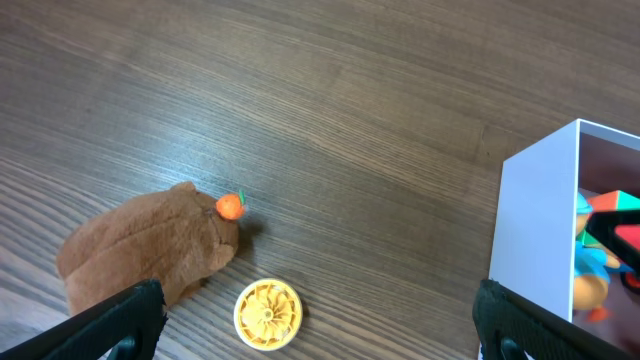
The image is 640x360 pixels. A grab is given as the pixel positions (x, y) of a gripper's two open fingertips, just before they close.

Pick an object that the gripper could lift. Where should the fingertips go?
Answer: [[131, 190], [198, 291]]

